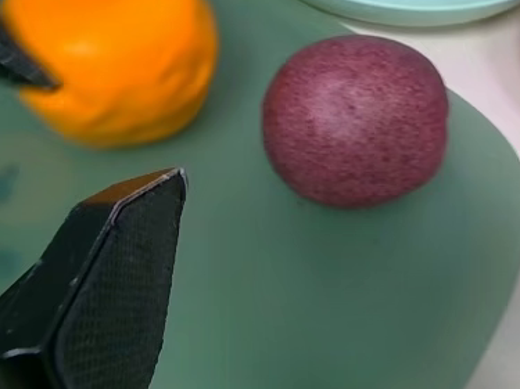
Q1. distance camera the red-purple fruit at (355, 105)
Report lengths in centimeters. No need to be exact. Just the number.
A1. 17

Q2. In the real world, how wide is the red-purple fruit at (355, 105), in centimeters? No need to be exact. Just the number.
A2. 6

